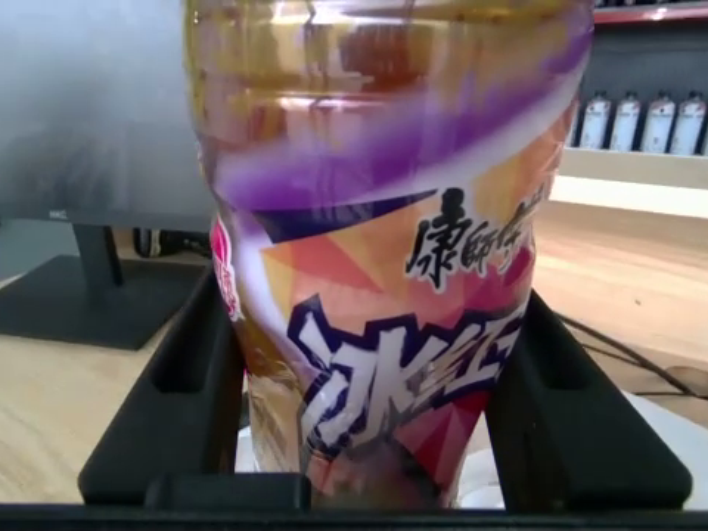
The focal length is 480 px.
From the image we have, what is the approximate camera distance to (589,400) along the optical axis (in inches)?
3.14

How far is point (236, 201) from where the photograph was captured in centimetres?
6.8

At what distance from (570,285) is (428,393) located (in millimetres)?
449

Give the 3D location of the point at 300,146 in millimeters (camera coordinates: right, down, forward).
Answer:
(-7, -15, 60)

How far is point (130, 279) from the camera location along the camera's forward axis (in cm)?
55.7

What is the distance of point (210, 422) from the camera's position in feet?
0.24

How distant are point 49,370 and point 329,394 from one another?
1.450ft

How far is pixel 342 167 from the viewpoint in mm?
61

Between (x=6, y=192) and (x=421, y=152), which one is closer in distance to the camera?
(x=421, y=152)

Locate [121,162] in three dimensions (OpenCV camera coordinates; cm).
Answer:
(-23.0, -10.2, 46.2)

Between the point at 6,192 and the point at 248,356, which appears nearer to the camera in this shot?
the point at 248,356

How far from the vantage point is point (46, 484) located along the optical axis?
1.011ft

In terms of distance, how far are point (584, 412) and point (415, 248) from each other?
39 millimetres

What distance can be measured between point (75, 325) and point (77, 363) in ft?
0.19

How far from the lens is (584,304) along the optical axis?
48.5 centimetres

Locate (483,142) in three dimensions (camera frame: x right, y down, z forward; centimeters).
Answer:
(1.6, -1.6, 6.2)

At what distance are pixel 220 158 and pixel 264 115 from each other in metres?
0.01

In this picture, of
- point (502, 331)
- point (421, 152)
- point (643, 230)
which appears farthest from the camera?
point (643, 230)

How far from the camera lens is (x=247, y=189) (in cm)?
6.6

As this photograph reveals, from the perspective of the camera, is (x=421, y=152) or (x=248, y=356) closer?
(x=421, y=152)

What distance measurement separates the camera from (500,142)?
0.207ft

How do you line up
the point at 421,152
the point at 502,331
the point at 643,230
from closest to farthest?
the point at 421,152, the point at 502,331, the point at 643,230
